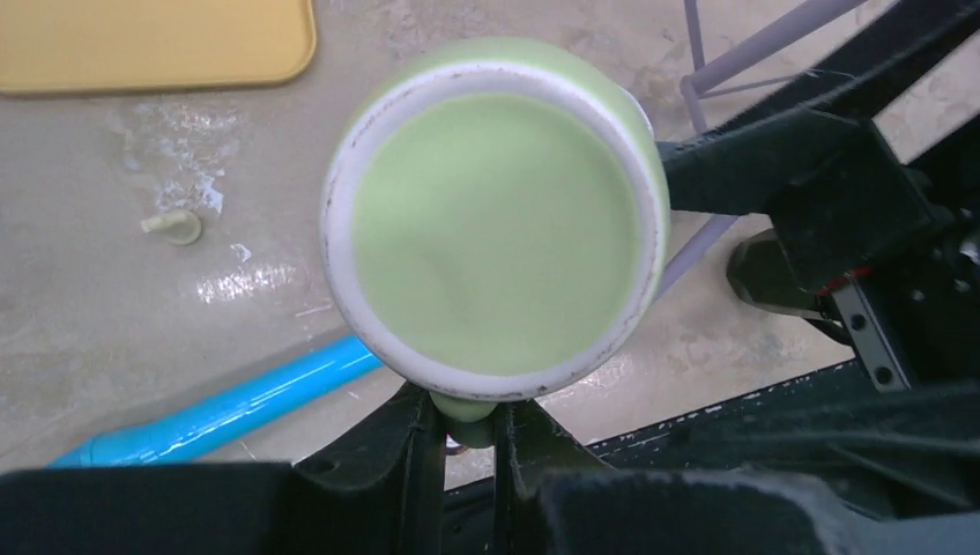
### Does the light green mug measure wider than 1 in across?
yes

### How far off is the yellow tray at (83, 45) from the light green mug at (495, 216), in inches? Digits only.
15.5

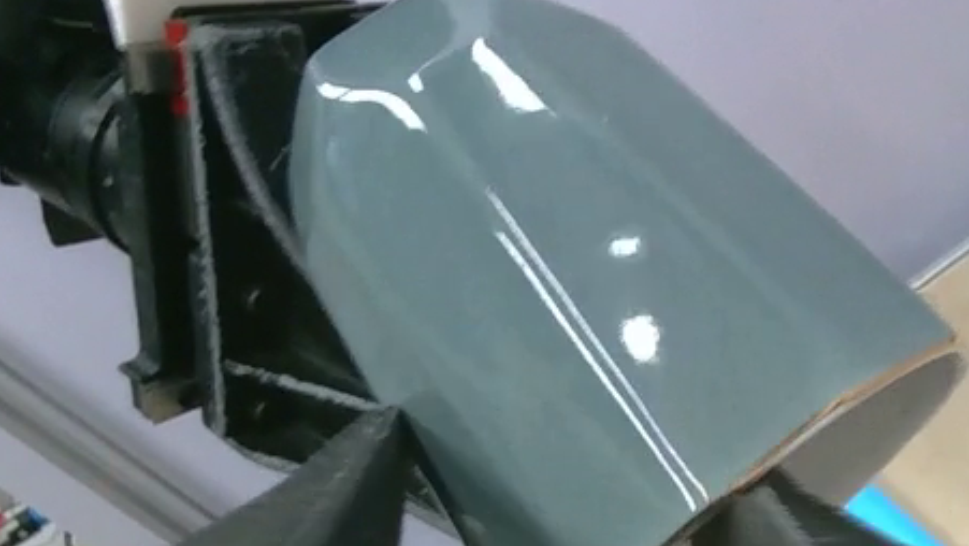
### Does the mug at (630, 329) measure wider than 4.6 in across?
no

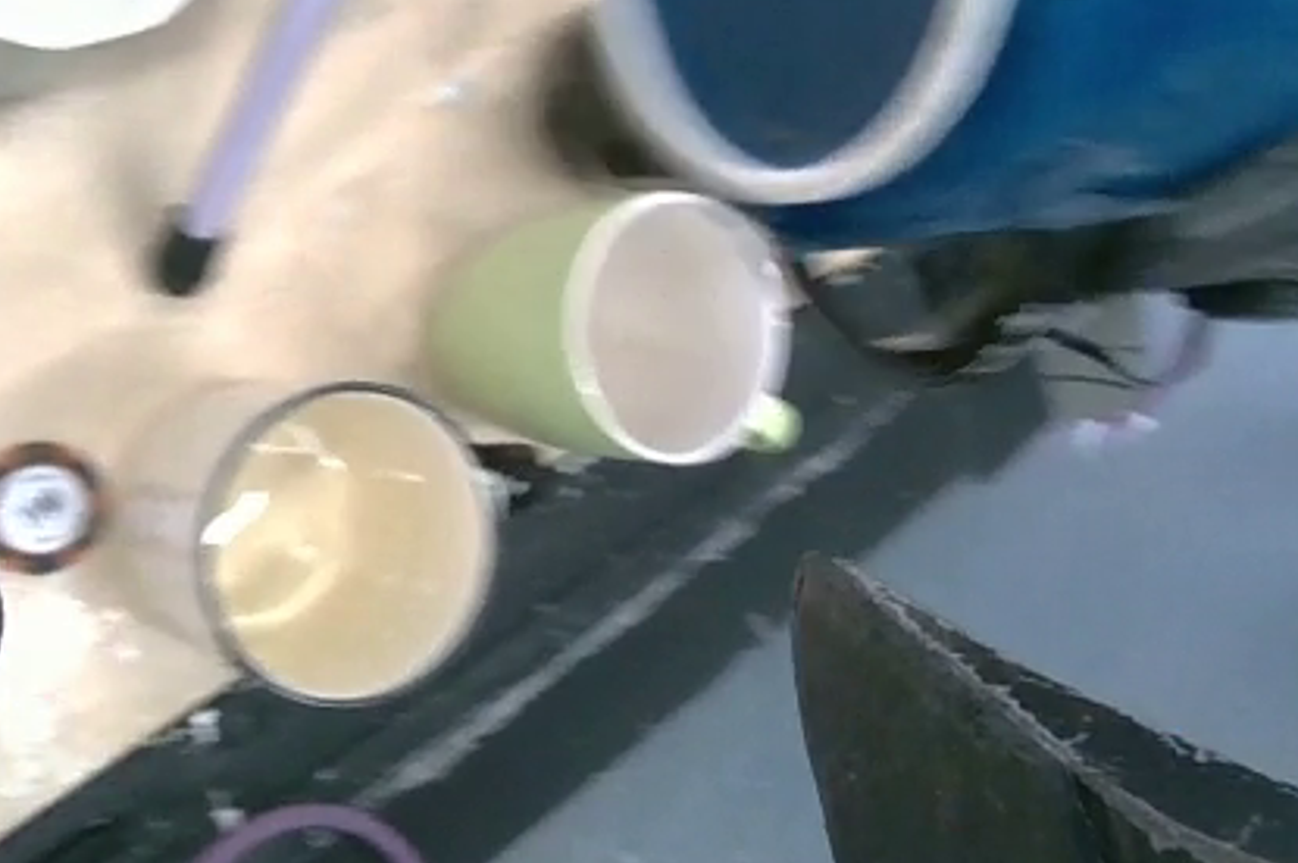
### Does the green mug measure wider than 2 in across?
yes

